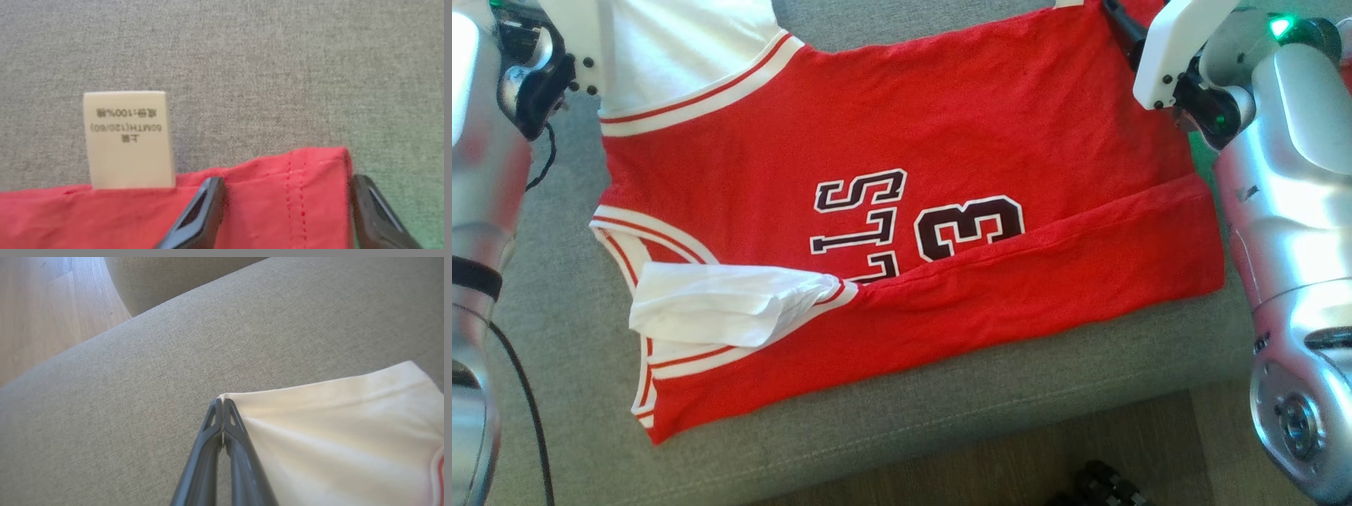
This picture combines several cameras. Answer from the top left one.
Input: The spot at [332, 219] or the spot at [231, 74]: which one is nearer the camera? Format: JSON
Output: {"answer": "spot at [332, 219]"}
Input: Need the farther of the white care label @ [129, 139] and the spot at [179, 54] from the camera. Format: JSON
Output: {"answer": "spot at [179, 54]"}
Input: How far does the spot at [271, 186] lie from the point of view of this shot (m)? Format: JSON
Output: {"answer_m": 0.101}
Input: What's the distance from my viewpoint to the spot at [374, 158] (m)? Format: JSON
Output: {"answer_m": 0.110}
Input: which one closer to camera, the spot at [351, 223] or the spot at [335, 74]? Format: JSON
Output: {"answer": "spot at [351, 223]"}
